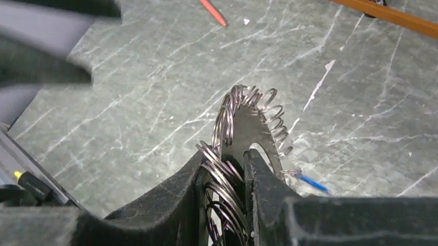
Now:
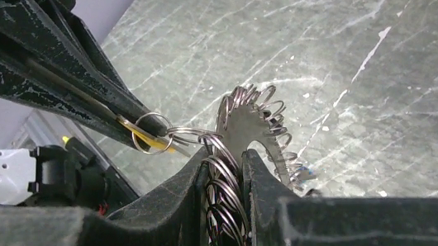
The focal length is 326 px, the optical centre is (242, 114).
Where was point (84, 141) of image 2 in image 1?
[39, 175]
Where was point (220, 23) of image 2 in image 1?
[178, 54]
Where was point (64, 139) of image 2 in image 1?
[17, 174]
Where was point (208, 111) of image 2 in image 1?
[170, 140]
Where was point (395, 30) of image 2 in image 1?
[339, 63]
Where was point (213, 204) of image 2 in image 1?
moved
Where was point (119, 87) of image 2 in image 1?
moved
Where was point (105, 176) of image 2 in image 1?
hidden
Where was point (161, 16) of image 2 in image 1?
[118, 46]
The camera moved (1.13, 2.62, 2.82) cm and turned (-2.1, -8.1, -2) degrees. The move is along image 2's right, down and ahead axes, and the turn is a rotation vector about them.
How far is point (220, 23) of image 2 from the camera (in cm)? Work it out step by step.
Same point in image 1: (178, 54)
Lens distortion: small
Without the rotation = (178, 54) rotated by (2.1, 8.1, 2) degrees = (227, 41)
Shift in y = 41 - 23 = 18 px
Pixels from centre = 41 - 114 = -73 px
Depth = (focal length * move down - pixels from centre * move ahead) / shift = (326 * 2.62 - (-73) * 2.82) / 18 = (854.12 - (-205.86)) / 18 = 1059.98 / 18 = 58.9 cm
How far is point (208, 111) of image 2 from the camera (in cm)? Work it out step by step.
Same point in image 1: (170, 140)
Lens distortion: small
Without the rotation = (170, 140) rotated by (2.1, 8.1, 2) degrees = (217, 126)
Shift in y = 126 - 111 = 15 px
Pixels from centre = 126 - 114 = 12 px
Depth = (focal length * move down - pixels from centre * move ahead) / shift = (326 * 2.62 - 12 * 2.82) / 15 = (854.12 - 33.84) / 15 = 820.28 / 15 = 54.7 cm
